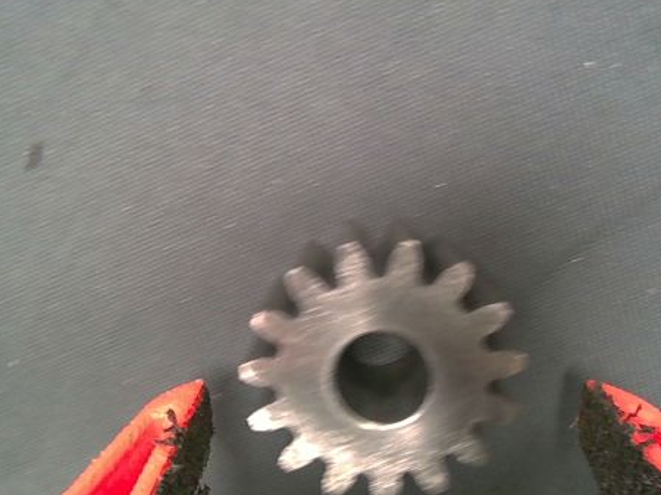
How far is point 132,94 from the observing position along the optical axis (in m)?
0.102

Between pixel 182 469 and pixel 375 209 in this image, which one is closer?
pixel 182 469

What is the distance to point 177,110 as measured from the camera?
10.2cm

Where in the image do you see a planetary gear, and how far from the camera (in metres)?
[379,367], 0.103 metres

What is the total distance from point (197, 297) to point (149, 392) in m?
0.022

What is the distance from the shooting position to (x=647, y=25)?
0.314ft

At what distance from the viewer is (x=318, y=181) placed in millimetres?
102

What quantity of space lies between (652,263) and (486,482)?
0.173 ft

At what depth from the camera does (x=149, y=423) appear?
8.3cm

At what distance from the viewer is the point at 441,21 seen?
0.320ft

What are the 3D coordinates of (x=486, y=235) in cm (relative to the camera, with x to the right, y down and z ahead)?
(2.8, -0.2, 10.2)

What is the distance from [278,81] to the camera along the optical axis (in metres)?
0.100

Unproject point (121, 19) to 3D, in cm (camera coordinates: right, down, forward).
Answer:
(-3.6, -3.9, 10.0)

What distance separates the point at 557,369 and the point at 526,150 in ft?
0.136

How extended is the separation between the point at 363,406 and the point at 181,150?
5.6cm

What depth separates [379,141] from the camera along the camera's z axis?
0.331 feet

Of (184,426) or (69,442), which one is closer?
(184,426)

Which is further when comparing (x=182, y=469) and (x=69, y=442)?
(x=69, y=442)
